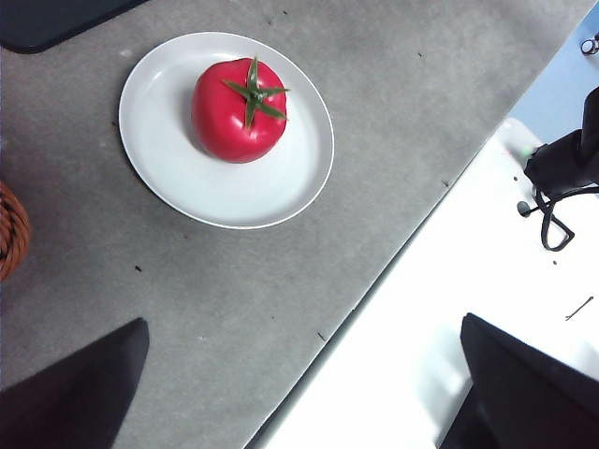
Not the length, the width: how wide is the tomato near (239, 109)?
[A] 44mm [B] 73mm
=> [B]
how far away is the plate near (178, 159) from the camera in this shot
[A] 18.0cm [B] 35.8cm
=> [B]
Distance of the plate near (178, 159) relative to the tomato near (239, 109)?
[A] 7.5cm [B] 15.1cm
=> [A]
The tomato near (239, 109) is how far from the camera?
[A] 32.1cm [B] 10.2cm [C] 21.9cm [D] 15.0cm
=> [A]
